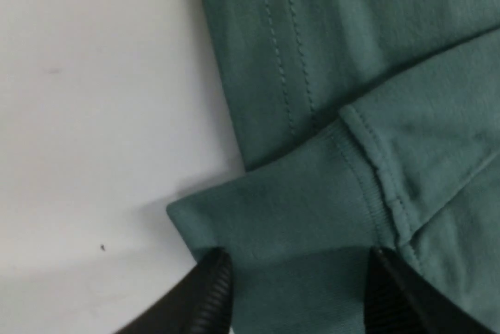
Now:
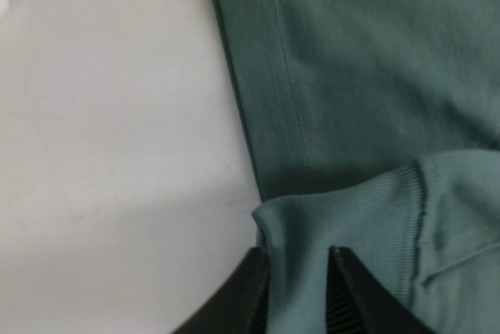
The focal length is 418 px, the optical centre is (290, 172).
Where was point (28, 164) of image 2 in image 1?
out of view
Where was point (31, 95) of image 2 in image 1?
out of view
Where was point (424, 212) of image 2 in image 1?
moved
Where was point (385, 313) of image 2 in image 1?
on the gripper
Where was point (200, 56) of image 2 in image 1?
out of view
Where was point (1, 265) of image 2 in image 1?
out of view
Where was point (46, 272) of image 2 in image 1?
out of view
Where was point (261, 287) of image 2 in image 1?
on the gripper
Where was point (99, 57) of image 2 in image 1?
out of view
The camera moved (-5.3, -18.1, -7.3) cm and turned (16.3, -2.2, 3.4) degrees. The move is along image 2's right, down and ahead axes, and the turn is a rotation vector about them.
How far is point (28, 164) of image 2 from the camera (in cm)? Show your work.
Match in image 1: out of view, so can't triangulate
Depth ≈ 18.1 cm
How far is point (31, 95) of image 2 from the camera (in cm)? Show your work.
Match in image 1: out of view, so can't triangulate
Depth ≈ 18.0 cm
